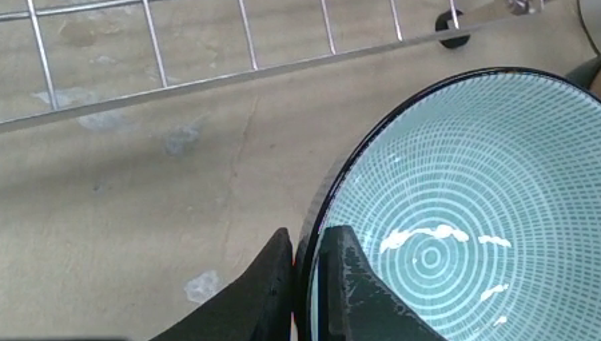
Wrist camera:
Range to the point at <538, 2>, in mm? about 270 millimeters
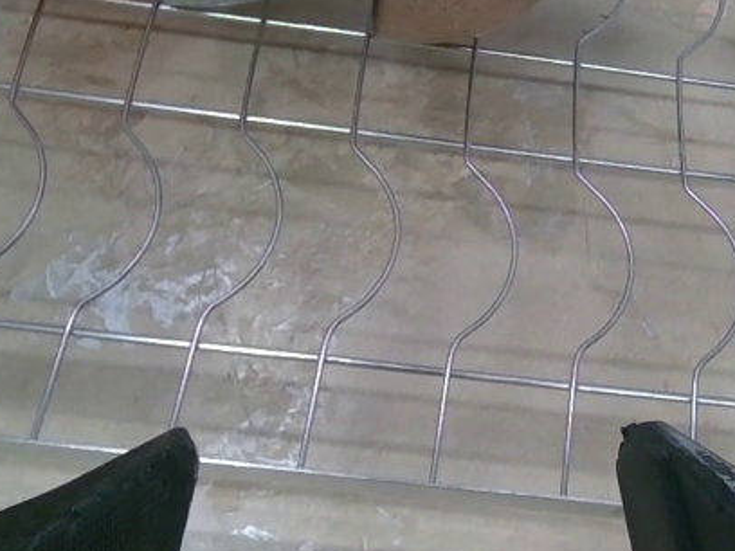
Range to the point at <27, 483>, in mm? about 272 millimeters
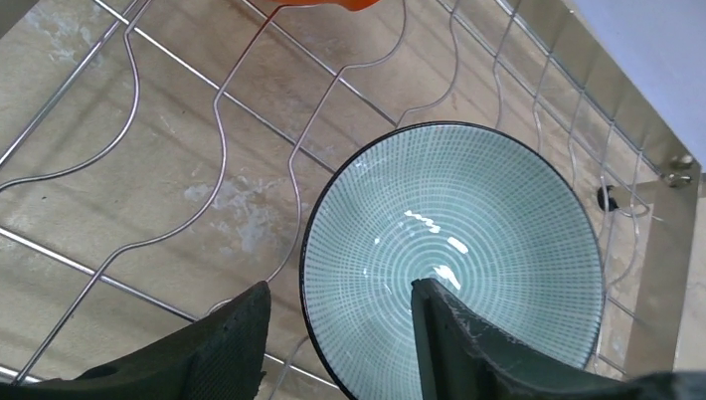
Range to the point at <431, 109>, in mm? about 289 millimeters
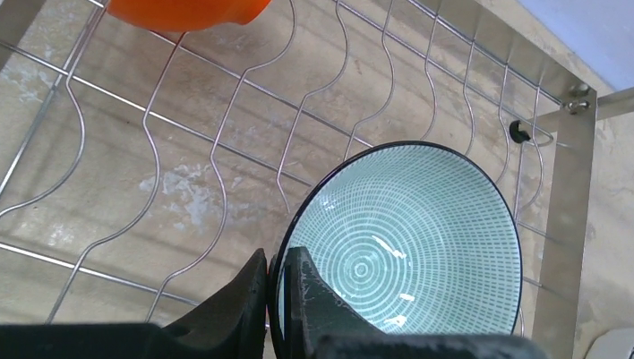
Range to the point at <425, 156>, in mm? about 154 millimeters
